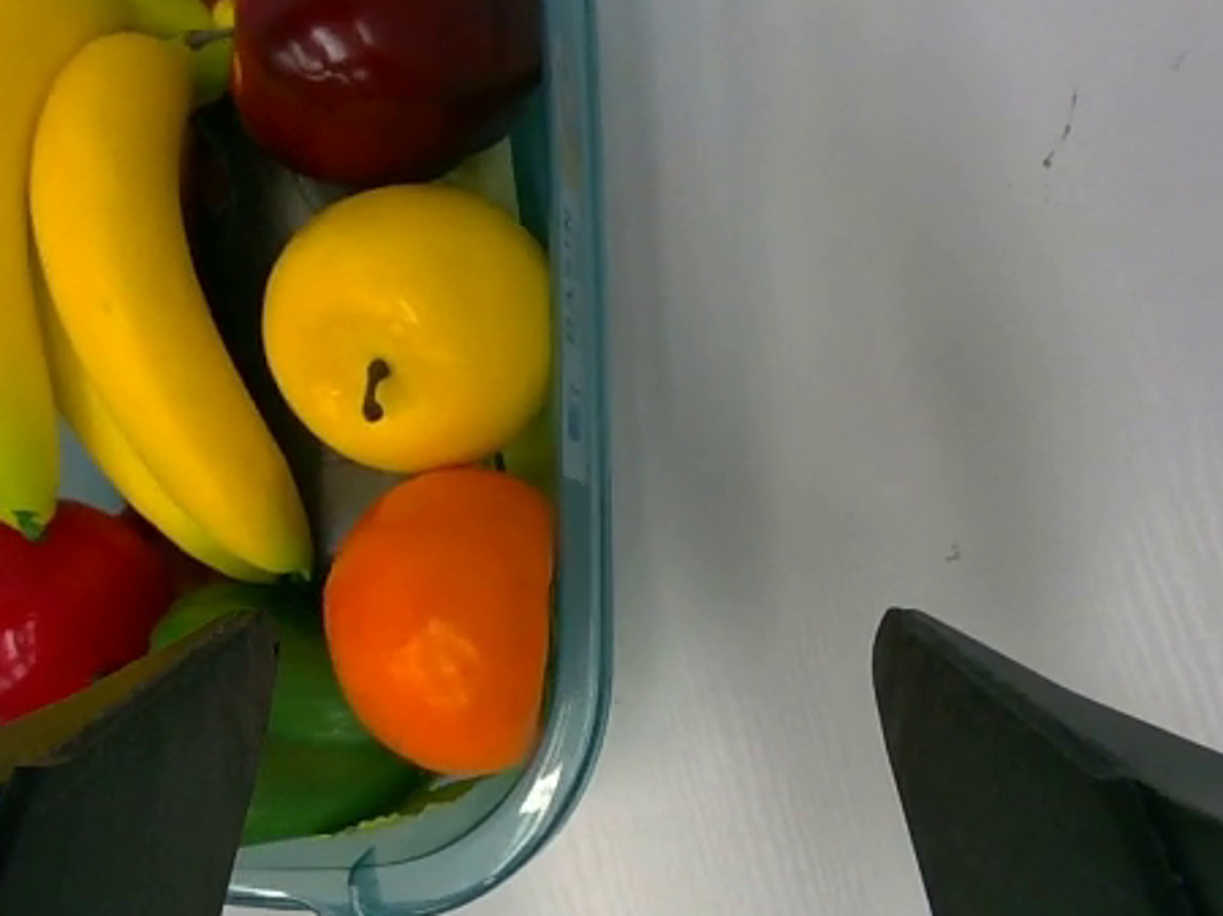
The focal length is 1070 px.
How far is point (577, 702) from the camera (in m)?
0.29
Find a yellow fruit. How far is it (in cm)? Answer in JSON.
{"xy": [403, 308], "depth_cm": 26.2}
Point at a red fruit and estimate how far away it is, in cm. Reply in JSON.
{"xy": [23, 621], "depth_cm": 32.1}
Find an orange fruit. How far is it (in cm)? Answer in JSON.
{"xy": [441, 580], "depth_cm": 27.4}
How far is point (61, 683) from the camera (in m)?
0.33
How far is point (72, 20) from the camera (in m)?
0.30
